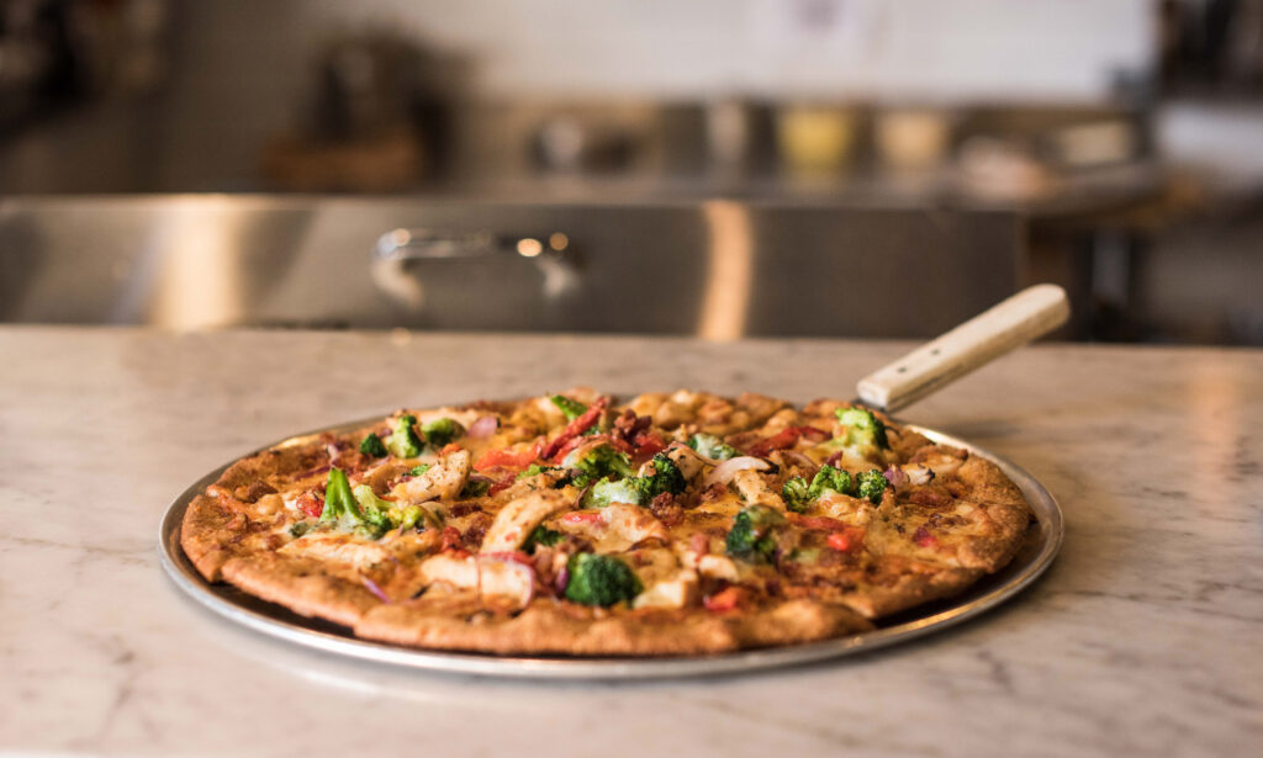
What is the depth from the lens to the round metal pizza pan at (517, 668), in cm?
63.2
